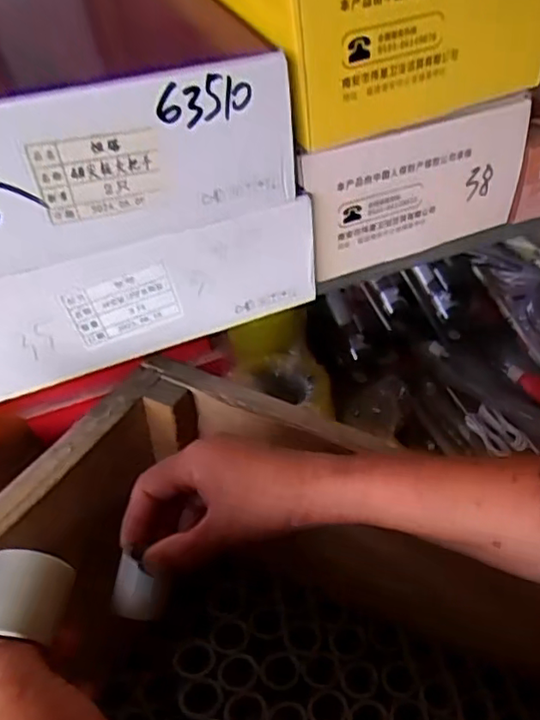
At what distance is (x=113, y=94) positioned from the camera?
1.057 ft

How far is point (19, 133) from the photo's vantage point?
317 millimetres

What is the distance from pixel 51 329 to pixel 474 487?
248 mm

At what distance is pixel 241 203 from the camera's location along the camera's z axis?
0.376 meters

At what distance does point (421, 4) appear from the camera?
36.1cm

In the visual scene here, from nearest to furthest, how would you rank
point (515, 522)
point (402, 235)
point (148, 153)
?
point (515, 522)
point (148, 153)
point (402, 235)

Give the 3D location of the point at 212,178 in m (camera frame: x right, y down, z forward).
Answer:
(-0.024, -0.087, 0.363)

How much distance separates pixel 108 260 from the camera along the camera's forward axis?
1.206 ft

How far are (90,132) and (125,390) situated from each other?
15.2cm

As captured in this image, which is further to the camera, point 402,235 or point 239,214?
point 402,235

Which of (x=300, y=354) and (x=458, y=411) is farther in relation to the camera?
(x=458, y=411)

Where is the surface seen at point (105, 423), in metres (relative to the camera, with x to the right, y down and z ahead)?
(-0.096, 0.044, 0.396)

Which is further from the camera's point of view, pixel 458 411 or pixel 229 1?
pixel 458 411

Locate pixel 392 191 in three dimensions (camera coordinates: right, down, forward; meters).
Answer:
(0.085, -0.104, 0.424)

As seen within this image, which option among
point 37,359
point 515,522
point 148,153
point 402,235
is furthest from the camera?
point 402,235

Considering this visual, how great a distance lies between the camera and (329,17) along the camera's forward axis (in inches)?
13.68

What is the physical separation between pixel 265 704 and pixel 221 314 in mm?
285

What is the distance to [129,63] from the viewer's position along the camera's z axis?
0.867 meters

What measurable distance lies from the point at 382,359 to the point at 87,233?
752 millimetres

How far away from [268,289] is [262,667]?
28.2 centimetres

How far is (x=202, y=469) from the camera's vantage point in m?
0.336

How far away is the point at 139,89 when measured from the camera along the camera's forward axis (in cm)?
32.5

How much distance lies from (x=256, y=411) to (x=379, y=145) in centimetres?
17.8
